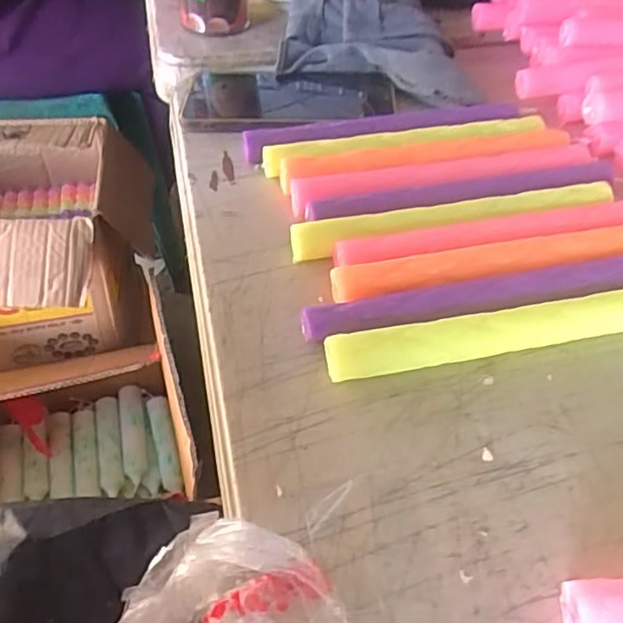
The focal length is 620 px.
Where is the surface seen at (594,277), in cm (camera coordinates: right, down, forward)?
(14.9, -1.8, 32.7)

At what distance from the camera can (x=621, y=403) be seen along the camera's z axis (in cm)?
29.3

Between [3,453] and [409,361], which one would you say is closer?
[409,361]

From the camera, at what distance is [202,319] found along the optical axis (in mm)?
339

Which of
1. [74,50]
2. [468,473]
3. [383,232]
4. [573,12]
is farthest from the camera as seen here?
[74,50]

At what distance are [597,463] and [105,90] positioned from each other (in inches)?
38.26

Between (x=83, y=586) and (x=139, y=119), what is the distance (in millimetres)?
899

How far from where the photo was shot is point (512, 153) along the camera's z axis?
40.6cm

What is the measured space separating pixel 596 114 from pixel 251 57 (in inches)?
11.33

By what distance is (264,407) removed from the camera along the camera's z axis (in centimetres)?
29.2

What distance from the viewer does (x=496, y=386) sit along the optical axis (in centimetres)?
29.9

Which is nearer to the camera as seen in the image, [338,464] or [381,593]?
[381,593]

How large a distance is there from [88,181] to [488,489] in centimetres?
81.4

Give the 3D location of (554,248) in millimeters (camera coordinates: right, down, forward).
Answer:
(133, -35, 342)

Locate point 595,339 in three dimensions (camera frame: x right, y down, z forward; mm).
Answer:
(145, 14, 318)

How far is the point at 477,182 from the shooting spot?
1.263ft

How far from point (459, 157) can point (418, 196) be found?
0.054 meters

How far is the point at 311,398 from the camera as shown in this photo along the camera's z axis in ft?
0.966

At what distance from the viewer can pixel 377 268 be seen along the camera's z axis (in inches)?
12.88

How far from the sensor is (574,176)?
15.45 inches

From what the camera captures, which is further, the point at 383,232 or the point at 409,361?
the point at 383,232

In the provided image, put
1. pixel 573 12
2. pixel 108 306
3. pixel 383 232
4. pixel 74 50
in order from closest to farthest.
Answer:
1. pixel 383 232
2. pixel 573 12
3. pixel 108 306
4. pixel 74 50

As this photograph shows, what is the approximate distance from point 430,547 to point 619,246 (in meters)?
0.205
